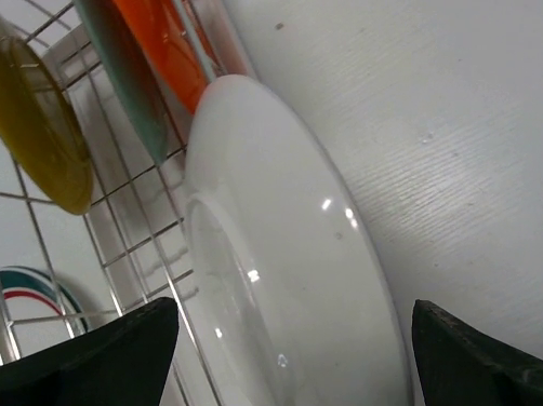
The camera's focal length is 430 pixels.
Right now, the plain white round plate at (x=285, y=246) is 1.0 inches from the gripper tips.
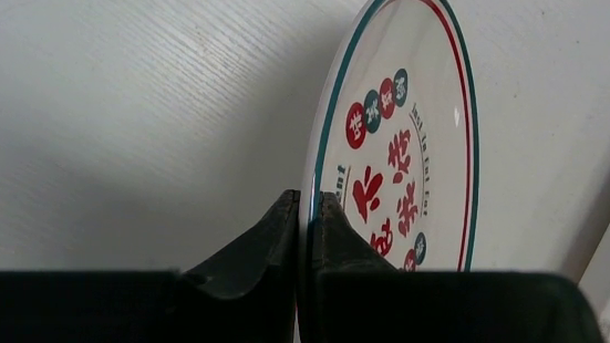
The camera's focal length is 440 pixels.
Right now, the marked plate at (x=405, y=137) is 2.7 inches from the gripper tips.
